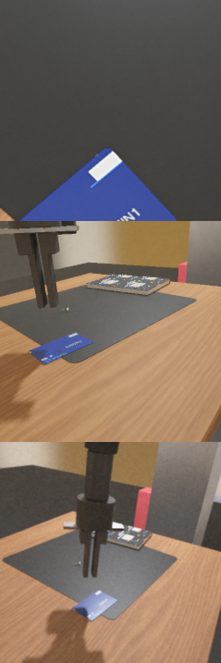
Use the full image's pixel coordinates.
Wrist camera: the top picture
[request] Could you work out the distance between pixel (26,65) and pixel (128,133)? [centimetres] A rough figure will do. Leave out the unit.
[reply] 6
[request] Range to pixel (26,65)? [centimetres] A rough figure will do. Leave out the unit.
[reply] 15
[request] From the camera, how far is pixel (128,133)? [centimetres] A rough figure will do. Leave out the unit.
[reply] 17
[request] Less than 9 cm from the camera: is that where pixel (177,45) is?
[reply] No
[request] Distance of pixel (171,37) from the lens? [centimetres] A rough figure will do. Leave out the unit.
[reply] 16
